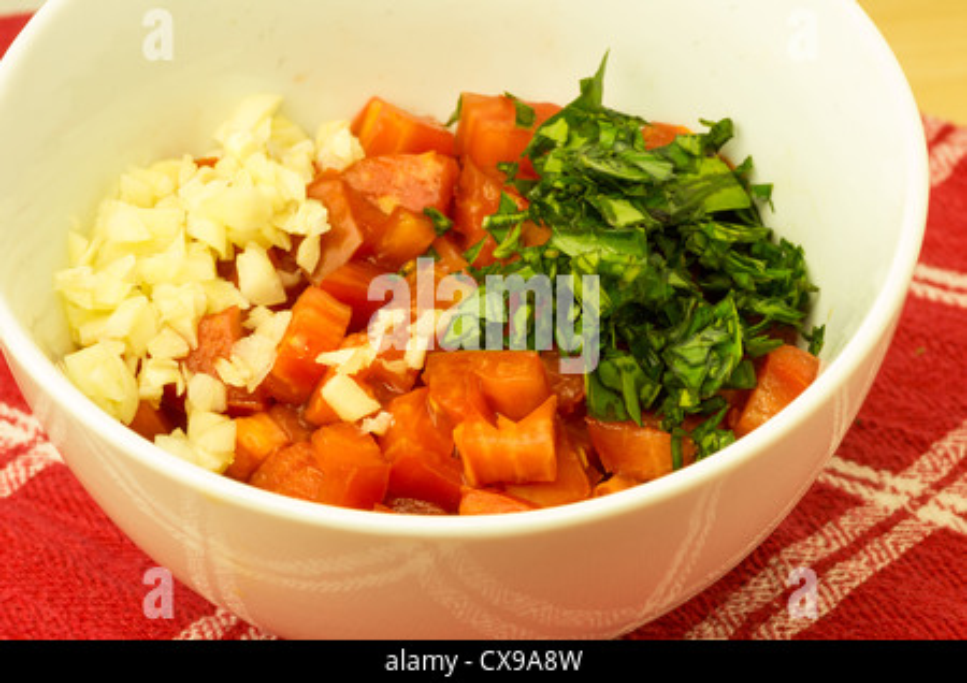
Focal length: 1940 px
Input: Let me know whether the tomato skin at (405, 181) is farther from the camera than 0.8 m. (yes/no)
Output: No
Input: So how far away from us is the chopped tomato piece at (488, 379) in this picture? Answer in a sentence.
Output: The chopped tomato piece at (488, 379) is at a depth of 30.2 cm.
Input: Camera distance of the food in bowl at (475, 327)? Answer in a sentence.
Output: The camera is separated from the food in bowl at (475, 327) by 30.8 cm.
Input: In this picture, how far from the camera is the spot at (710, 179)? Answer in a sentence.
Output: Looking through the camera, the spot at (710, 179) is about 32.6 cm away.
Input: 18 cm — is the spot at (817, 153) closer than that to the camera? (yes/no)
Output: No
